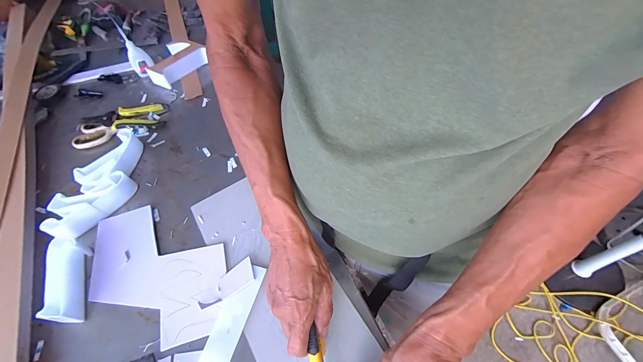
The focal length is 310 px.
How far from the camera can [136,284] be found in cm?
44.8

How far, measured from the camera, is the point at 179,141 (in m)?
0.61

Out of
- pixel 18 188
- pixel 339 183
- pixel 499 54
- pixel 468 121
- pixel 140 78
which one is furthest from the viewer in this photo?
pixel 140 78

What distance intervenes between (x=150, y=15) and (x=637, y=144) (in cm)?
106.9

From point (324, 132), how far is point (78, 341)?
45.2 cm

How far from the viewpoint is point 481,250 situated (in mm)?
308

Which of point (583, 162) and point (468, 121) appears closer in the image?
point (468, 121)

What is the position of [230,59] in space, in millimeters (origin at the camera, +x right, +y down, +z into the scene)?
(-103, -136, 344)

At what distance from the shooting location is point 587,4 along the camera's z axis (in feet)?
0.48

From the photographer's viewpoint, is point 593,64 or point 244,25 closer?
point 593,64

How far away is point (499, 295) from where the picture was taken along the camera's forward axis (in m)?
0.28

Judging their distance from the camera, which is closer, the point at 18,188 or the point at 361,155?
the point at 361,155

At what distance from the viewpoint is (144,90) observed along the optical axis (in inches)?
28.27

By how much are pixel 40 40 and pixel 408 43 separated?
1.04m

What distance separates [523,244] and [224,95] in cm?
34.5

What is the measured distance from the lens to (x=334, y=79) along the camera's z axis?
0.26 metres

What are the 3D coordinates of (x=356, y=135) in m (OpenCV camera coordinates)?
(0.030, -0.039, 0.261)

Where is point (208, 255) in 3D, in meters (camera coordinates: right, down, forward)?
(-0.171, 0.112, 0.462)

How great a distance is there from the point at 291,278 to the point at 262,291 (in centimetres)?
10.6

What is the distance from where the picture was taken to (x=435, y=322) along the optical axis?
0.30 m

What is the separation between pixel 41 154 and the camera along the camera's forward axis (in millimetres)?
605

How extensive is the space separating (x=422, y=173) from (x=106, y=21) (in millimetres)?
1036

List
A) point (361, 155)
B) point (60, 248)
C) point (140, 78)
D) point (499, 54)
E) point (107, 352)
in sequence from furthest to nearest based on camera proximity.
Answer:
point (140, 78) > point (60, 248) > point (107, 352) > point (361, 155) > point (499, 54)
